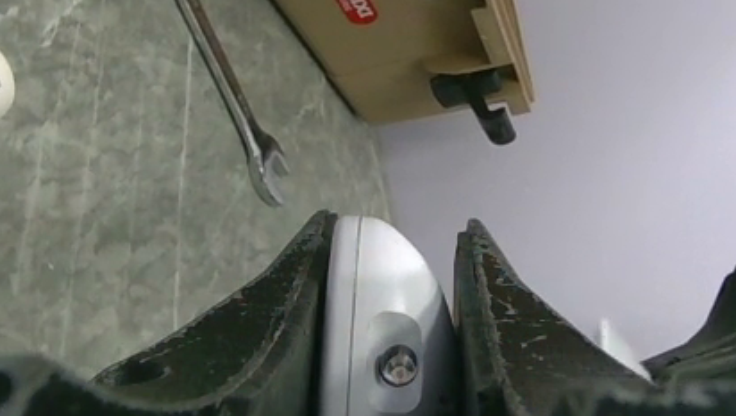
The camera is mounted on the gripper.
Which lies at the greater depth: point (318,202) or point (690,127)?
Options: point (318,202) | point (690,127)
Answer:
point (690,127)
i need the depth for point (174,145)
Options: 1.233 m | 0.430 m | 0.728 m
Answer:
0.430 m
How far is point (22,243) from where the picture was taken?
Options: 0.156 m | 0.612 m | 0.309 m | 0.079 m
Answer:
0.309 m
